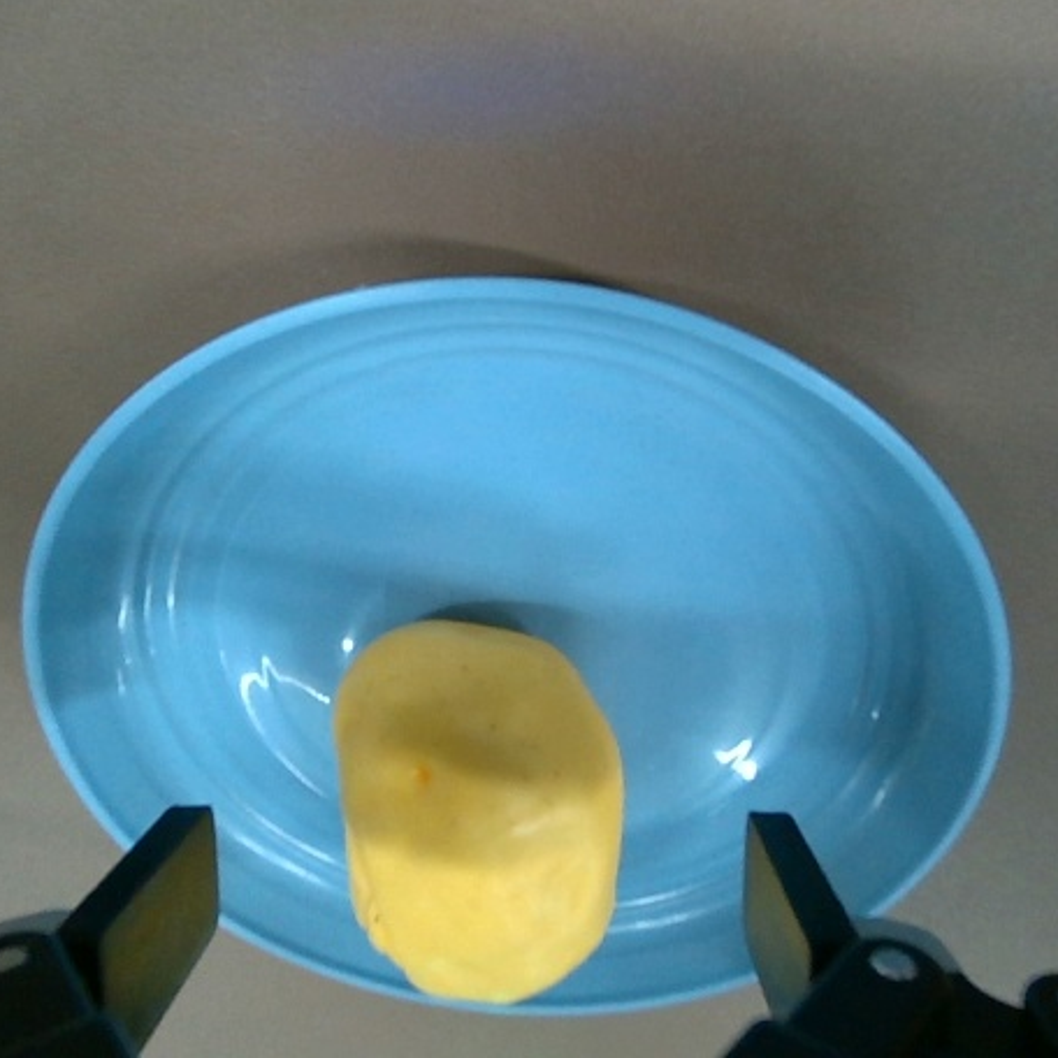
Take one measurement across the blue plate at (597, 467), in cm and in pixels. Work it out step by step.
Actual span ≈ 18.6 cm
Edges: (26, 580), (1006, 706)
Apparent span = sqrt((1006 - 26)^2 + (706 - 580)^2) = 988 px
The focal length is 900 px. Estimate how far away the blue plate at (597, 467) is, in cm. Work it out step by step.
Depth = focal length * actual span / apparent span = 900 * 18.6 / 988 = 16.9 cm
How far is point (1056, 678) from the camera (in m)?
0.199
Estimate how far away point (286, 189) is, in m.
0.153
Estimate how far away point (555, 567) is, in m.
0.183
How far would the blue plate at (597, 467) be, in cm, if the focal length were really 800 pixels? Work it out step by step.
Depth = focal length * actual span / apparent span = 800 * 18.6 / 988 = 15.1 cm
